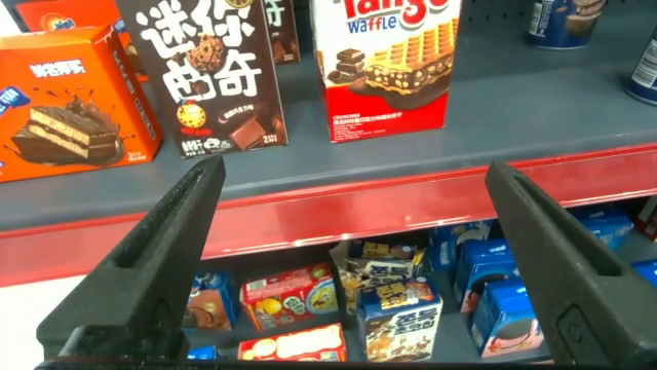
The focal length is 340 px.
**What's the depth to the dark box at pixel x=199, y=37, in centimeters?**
21.9 centimeters.

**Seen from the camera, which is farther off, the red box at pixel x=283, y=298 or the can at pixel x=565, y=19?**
The red box.

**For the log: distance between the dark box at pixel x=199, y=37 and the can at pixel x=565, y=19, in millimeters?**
403 millimeters.

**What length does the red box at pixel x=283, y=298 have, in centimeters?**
15.1 centimeters.

